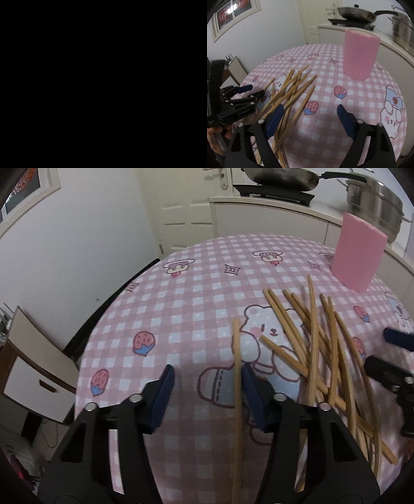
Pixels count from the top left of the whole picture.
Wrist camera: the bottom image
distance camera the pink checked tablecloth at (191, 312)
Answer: 6.8 inches
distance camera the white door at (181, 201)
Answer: 36.5 inches
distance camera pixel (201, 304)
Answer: 7.0 inches
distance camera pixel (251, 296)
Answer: 7.0 inches
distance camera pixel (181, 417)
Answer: 4.2 inches
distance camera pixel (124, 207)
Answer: 37.3 inches
